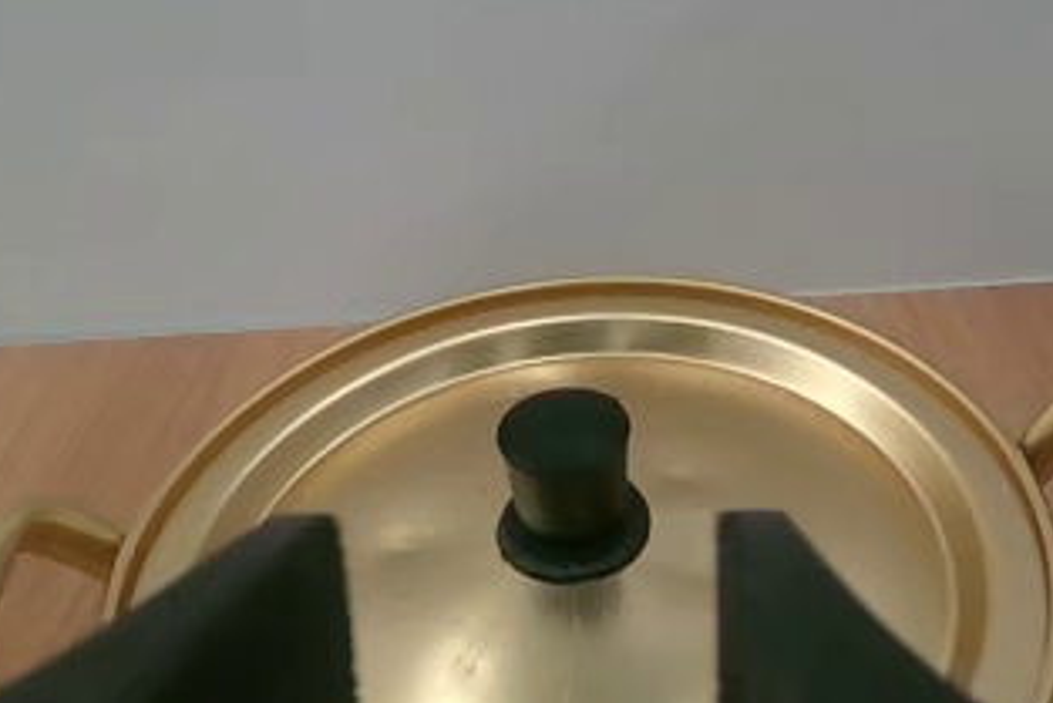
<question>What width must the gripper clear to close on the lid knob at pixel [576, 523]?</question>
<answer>Maybe 0.020 m.</answer>
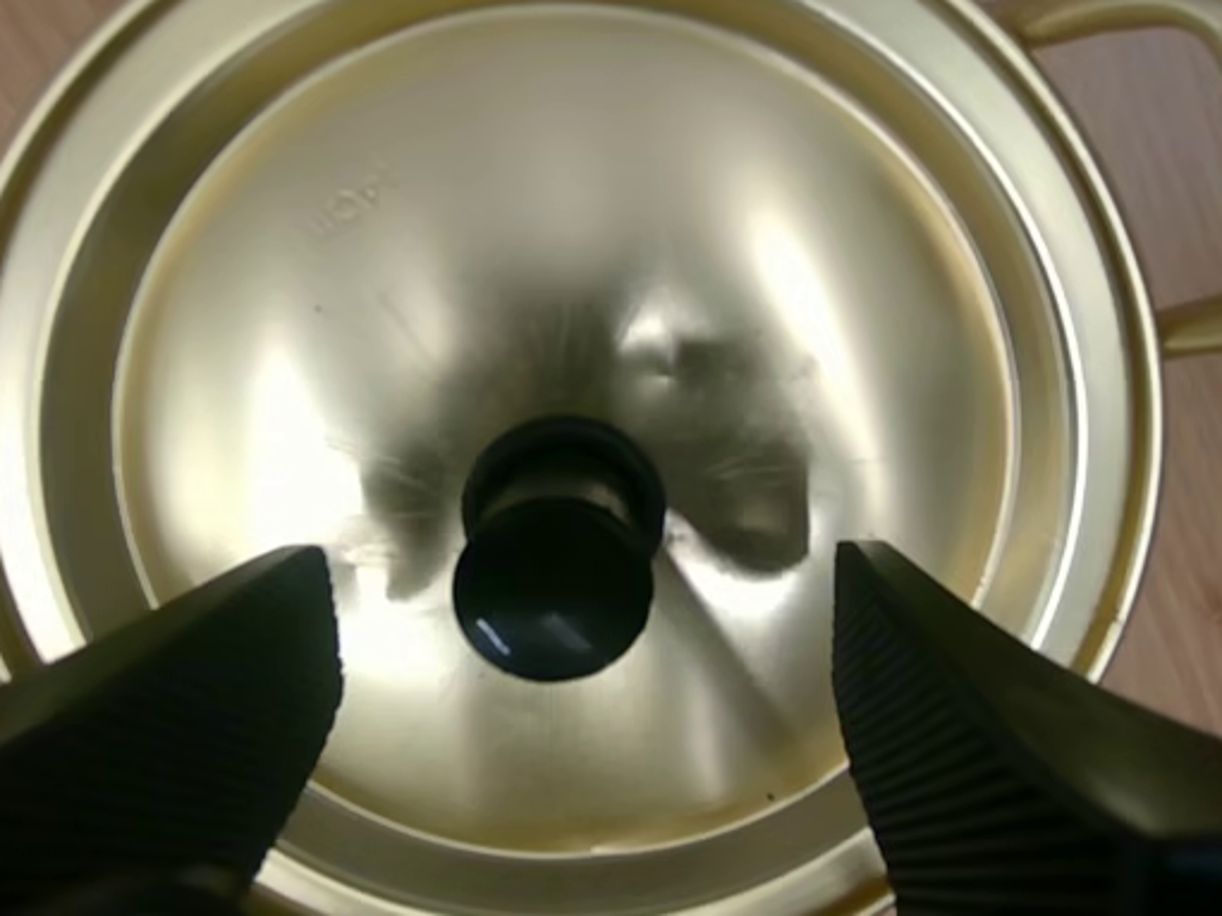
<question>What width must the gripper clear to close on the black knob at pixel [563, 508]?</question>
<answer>Maybe 0.020 m.</answer>
